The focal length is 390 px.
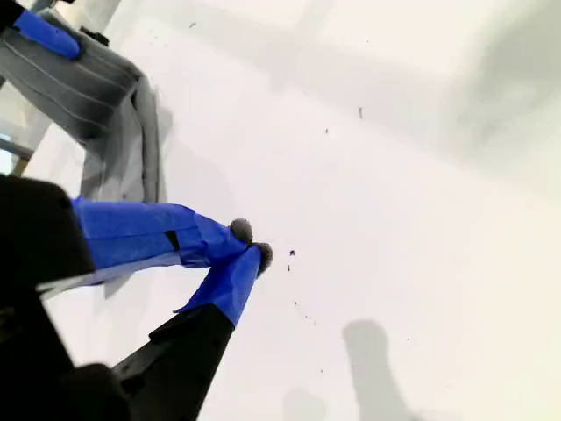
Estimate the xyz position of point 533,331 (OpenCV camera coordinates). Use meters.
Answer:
(0.091, 0.044, 0.145)

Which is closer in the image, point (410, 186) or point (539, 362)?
point (539, 362)

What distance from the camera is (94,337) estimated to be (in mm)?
311

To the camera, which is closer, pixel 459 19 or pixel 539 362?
pixel 539 362

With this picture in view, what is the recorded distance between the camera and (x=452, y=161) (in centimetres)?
18.1

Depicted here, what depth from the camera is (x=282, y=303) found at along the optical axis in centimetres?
20.9

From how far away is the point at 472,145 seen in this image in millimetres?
178

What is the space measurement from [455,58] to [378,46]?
0.156ft

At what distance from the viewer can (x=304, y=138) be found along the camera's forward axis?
0.775 ft

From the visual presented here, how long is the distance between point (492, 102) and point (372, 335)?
11.7cm

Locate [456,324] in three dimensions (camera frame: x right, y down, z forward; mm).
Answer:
(69, 46, 160)

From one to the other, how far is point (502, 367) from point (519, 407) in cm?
1.4

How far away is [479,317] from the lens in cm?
15.6

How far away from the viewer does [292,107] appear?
0.823 ft

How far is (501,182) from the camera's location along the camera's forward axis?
0.166 meters

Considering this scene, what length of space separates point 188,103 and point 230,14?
0.272ft

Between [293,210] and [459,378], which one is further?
[293,210]

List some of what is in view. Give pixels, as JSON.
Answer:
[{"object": "towel", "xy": [80, 83]}]
